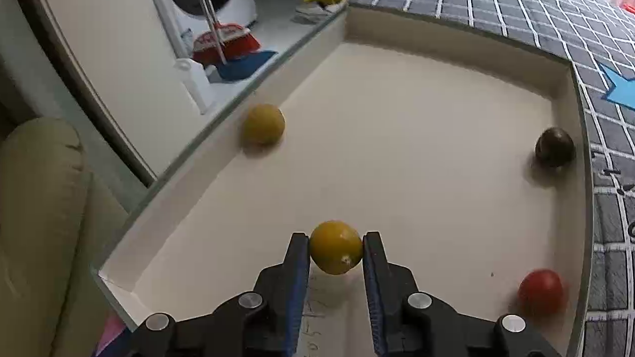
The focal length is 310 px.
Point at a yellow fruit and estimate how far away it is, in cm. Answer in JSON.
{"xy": [334, 243], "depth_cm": 11.2}
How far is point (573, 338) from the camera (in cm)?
8.5
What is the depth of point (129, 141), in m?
0.719
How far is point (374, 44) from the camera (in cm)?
26.0
